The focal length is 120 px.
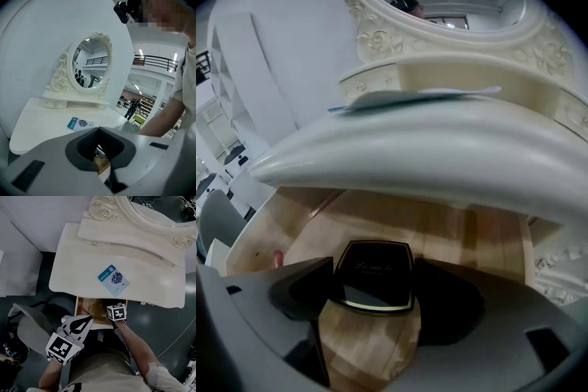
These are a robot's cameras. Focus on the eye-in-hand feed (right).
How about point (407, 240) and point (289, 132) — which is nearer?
point (407, 240)

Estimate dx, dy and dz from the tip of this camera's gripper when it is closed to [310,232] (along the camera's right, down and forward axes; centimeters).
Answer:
(-11.8, 0.7, 6.5)

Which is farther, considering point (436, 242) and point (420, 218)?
point (420, 218)

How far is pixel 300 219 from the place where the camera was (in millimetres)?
177

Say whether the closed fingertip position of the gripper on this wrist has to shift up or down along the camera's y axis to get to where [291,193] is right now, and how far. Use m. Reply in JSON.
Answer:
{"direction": "up", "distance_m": 0.064}

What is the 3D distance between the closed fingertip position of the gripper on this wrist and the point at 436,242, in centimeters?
8.5

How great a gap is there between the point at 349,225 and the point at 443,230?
0.443 feet

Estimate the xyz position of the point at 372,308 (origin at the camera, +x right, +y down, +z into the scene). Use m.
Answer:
(-0.012, 0.087, 0.066)

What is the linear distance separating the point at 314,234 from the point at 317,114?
2.243ft

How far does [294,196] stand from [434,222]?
0.783 ft

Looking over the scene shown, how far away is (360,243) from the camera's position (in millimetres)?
111

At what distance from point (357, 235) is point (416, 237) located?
3.20 inches

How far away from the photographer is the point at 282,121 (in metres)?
0.49

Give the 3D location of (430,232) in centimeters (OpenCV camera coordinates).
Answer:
(5.0, 4.6, 14.4)

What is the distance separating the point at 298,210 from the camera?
174 mm

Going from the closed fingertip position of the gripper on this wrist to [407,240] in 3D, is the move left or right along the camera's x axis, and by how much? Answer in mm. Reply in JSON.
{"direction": "right", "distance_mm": 44}

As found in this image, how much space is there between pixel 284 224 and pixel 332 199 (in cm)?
10.4

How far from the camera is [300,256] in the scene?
0.450 feet

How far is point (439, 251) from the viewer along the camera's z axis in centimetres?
12.6

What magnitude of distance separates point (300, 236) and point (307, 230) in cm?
1.8

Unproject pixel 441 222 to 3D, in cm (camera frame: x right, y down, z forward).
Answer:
(6.8, 3.5, 15.0)

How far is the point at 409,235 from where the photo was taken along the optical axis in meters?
0.14

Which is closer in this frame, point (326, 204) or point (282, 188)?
point (282, 188)

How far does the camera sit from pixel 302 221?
17.7cm

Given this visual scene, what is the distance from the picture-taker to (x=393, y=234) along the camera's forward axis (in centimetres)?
15.0
